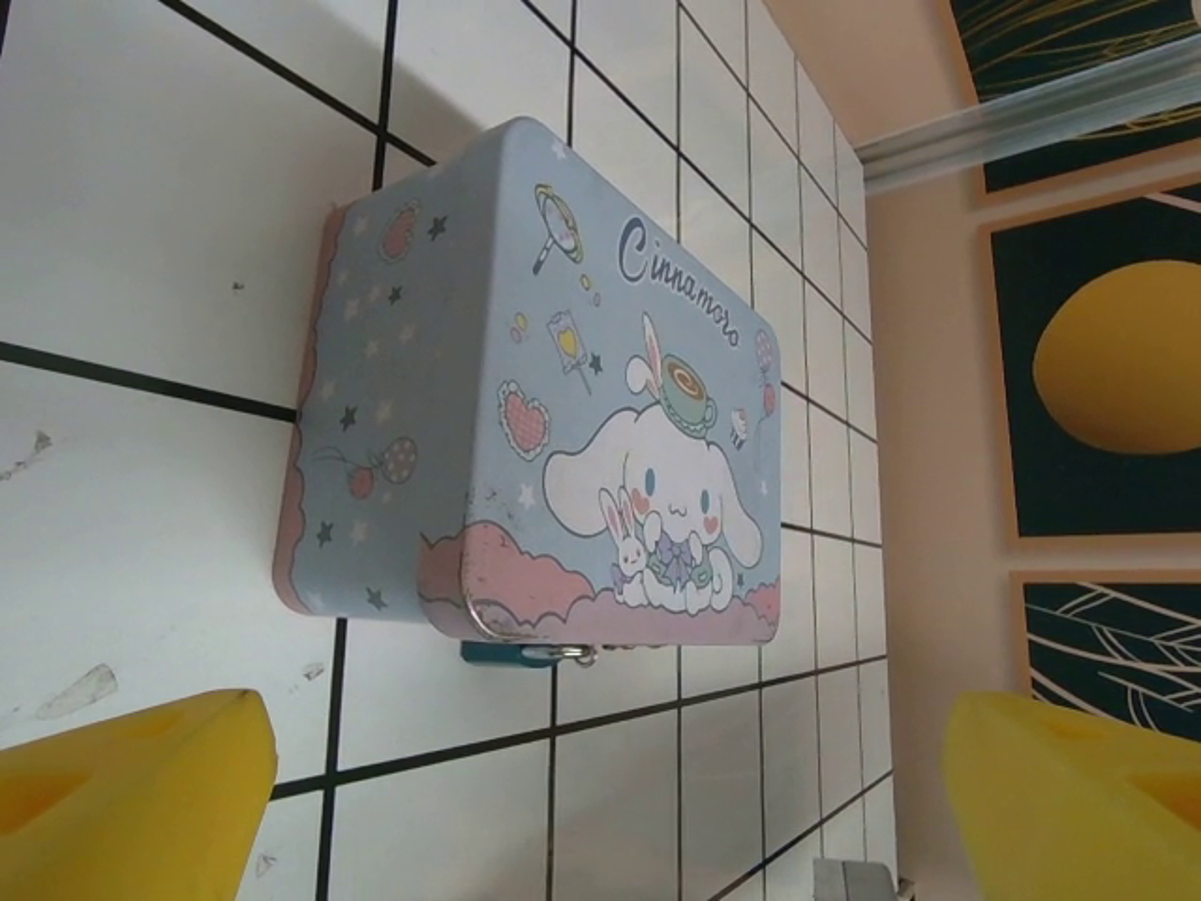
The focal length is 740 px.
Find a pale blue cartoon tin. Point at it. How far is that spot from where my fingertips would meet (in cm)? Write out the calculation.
Where the fingertips would meet: at (607, 724), depth ~ 9.4 cm
Pale blue cartoon tin: at (535, 460), depth ~ 17.6 cm
Forward = object depth - fingertip depth = 17.6 - 9.4 = 8.2 cm
Right of the fingertips ~ -1.6 cm
Down from the fingertips ~ -3.3 cm
Straight-line distance = sqrt(forward**2 + right**2 + down**2) = sqrt(8.2**2 + (-1.6)**2 + (-3.3)**2) = 9.0 cm
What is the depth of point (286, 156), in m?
0.21
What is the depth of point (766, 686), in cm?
45.4
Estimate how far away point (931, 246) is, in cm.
77.5
